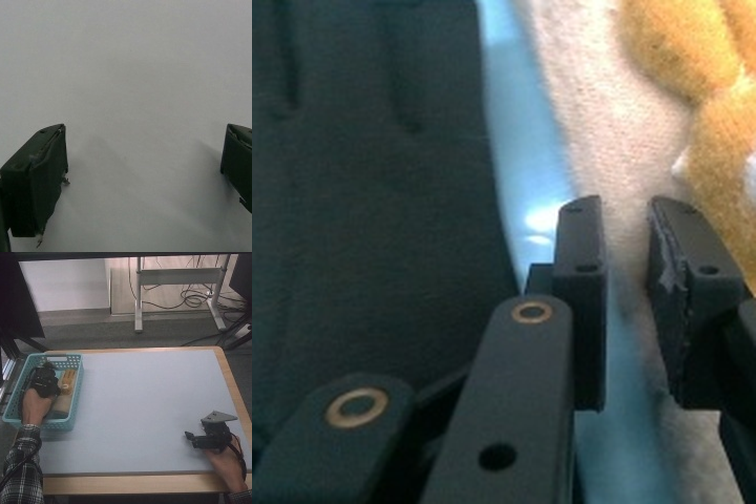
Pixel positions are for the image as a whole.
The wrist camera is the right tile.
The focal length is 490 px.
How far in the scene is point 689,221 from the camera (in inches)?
3.68

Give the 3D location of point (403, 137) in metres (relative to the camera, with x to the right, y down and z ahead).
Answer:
(-0.022, -0.025, 0.115)

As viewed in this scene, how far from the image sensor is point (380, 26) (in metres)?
0.116

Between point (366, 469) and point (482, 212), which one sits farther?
point (482, 212)

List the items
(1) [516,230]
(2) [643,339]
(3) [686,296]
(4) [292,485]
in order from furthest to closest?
(1) [516,230] > (2) [643,339] > (3) [686,296] > (4) [292,485]

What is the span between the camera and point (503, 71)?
0.436 ft

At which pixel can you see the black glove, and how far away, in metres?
(318, 207), 0.115 metres

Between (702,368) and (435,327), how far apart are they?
5.9cm

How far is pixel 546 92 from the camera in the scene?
125 mm

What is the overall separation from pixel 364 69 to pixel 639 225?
7.0 cm

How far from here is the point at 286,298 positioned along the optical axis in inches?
4.51

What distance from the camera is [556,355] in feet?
0.217

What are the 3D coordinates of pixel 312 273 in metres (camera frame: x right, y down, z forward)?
(-0.040, 0.005, 0.114)

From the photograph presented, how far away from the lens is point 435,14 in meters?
0.118

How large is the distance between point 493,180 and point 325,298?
0.044 meters

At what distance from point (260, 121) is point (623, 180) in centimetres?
8.2

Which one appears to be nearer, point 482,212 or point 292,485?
point 292,485

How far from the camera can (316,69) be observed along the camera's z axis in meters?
0.118
